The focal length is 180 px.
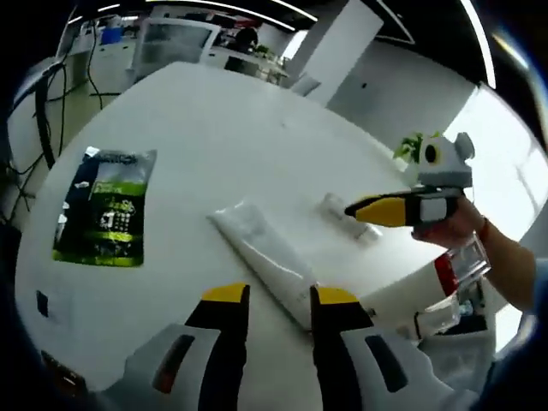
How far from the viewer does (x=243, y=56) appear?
188.8 centimetres

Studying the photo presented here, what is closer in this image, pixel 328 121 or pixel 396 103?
pixel 328 121

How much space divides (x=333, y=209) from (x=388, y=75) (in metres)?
3.489

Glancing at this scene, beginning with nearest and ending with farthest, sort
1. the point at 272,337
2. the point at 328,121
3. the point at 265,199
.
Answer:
the point at 272,337
the point at 265,199
the point at 328,121

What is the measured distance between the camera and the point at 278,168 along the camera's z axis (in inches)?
11.80

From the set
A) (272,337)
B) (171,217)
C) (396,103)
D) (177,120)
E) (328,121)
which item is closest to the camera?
(272,337)

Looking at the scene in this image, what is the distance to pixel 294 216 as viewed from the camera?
241mm

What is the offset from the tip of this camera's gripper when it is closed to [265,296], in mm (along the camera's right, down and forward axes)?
(-9, 34, 29)

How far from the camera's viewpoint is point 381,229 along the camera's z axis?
0.339 m

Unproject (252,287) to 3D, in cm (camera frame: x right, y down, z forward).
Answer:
(-2.3, 7.5, 15.4)

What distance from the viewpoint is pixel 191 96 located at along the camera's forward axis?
1.158ft

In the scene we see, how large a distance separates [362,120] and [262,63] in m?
1.934

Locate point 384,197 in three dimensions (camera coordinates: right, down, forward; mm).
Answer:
(102, -8, 152)

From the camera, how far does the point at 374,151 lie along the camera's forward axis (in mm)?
849

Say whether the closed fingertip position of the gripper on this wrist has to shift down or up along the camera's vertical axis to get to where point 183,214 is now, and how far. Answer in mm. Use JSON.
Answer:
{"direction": "up", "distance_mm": 41}

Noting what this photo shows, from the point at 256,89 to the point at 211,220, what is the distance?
0.646 m

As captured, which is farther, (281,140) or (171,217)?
(281,140)

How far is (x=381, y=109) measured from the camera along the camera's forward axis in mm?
2368

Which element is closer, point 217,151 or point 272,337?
point 272,337

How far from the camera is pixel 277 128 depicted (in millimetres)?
419

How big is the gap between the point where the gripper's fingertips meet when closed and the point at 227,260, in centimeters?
5.8

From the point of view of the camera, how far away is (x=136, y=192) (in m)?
0.152

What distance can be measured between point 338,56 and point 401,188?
8.536 ft

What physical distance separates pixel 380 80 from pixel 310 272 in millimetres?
3595

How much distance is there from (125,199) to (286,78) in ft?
9.182

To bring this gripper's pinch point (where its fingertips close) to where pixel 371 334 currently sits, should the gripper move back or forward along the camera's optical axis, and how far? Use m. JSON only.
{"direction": "back", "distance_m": 0.072}

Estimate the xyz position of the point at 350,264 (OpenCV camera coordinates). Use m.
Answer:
(0.102, 0.082, 0.230)
